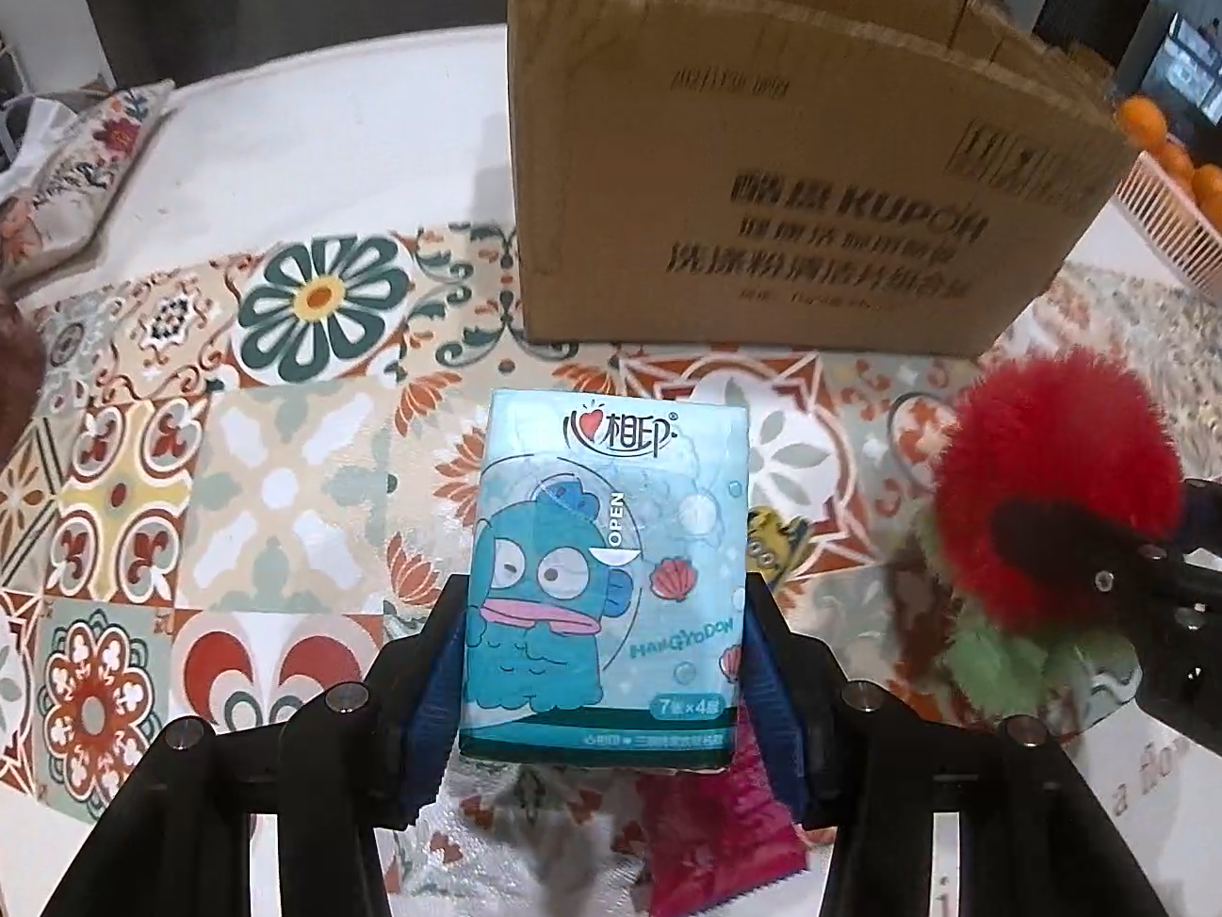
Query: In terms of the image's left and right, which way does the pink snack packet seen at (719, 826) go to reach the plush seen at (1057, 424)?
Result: right
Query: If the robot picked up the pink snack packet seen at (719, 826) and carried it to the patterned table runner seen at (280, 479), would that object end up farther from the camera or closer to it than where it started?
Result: farther
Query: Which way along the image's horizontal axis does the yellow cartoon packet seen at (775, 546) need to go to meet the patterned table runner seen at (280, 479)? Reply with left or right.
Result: left
